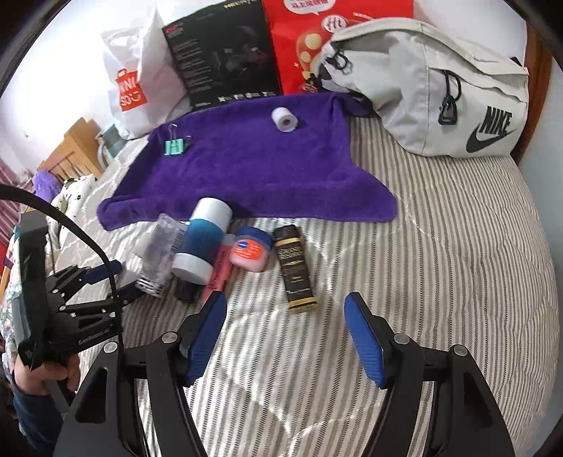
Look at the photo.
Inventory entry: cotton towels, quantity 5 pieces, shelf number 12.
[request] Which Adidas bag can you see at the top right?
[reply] The bag at the top right has a Nike logo on it, not an Adidas one.
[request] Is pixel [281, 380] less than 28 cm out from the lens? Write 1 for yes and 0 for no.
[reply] 1
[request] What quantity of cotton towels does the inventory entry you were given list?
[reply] 5 pieces
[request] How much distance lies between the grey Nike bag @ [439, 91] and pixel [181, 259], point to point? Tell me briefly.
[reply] About 30.8 cm apart.
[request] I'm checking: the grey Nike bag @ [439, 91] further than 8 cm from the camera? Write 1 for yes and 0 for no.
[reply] 1
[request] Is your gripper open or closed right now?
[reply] My gripper is open, with its two black fingers apart.
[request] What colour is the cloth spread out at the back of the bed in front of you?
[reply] Purple
